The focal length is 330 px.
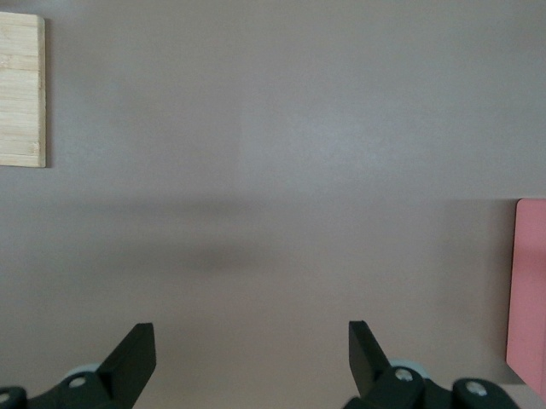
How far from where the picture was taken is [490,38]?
1.721ft

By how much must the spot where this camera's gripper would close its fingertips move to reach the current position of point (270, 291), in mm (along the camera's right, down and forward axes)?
(3, 90, 412)

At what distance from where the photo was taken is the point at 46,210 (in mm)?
561

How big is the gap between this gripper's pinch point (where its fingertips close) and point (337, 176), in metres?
0.419

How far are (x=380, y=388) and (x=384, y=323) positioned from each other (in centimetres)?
52.9

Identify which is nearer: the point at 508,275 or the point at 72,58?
the point at 72,58

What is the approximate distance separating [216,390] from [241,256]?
0.256 m

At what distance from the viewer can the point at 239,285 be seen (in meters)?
0.575

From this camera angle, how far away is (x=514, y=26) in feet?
1.713

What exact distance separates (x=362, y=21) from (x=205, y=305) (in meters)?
0.541

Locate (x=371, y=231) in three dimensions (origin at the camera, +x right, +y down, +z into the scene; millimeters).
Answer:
(164, 44, 562)

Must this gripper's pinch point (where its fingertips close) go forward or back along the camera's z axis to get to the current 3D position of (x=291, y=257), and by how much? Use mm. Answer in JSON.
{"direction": "forward", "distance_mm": 405}

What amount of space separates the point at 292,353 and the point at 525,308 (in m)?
0.392

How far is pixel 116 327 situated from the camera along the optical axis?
0.584 meters

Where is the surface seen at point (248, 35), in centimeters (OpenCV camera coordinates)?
(-4.2, -27.4, 52.8)

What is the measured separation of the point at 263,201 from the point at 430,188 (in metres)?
0.282

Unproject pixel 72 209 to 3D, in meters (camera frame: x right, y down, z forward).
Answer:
(-0.346, 0.006, 0.561)

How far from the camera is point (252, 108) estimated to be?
54.1 centimetres

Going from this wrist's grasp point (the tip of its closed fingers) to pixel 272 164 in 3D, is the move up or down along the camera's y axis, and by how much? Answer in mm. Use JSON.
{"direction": "up", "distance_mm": 129}

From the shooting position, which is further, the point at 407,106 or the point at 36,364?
the point at 36,364

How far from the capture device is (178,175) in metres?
0.555

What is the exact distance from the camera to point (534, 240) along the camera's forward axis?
0.511m

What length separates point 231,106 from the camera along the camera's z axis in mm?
541

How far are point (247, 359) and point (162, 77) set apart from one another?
19.93 inches
